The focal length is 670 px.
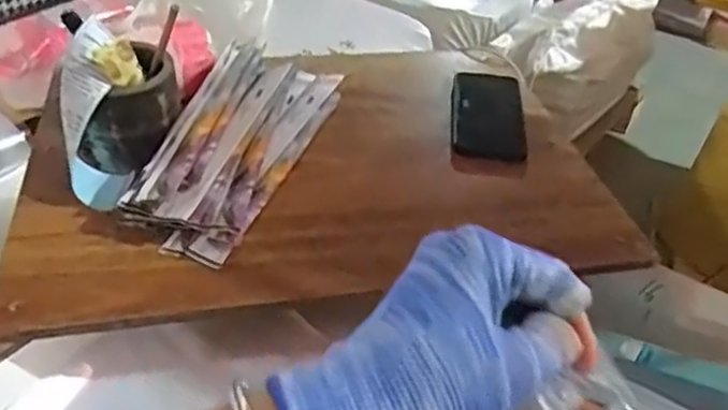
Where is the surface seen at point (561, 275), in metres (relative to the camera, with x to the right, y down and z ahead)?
(0.080, 0.028, 0.272)

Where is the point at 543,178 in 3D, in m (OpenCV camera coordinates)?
(0.182, -0.027, 0.681)

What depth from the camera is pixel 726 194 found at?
1.439m

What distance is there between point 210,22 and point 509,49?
766mm

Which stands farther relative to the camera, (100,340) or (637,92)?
(637,92)

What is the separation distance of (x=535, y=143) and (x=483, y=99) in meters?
0.088

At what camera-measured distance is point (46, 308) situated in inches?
20.03

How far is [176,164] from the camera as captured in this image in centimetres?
57.8

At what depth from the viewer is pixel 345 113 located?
0.746 m

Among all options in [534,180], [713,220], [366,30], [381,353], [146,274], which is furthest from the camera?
[366,30]

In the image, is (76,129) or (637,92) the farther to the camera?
(637,92)

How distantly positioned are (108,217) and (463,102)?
403 millimetres

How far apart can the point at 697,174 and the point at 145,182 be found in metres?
1.302

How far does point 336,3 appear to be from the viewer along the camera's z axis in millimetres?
1587

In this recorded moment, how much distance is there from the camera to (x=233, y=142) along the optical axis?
64.0cm

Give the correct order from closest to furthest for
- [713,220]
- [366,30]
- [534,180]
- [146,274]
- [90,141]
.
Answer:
[146,274], [90,141], [534,180], [713,220], [366,30]

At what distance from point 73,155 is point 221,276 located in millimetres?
176

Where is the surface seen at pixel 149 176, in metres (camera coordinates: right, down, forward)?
(-0.181, -0.024, 0.571)

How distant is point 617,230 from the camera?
0.625 m

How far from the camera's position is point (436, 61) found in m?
0.885

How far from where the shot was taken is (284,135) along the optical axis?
68.6 centimetres

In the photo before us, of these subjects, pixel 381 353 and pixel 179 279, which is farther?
pixel 179 279

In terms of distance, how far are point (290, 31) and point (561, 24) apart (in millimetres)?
614
